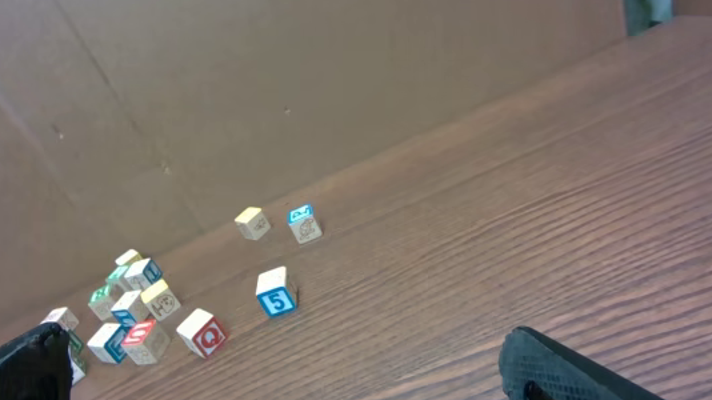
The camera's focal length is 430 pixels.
If this photo were mirrored side-to-side, on which side of centre would the pale block at (159, 298) be: left or right?
=> Right.
If this photo were flipped vertically, which side of the white cube at (304, 226) would the pale block at (159, 298) appear on, right or left?
=> Left.
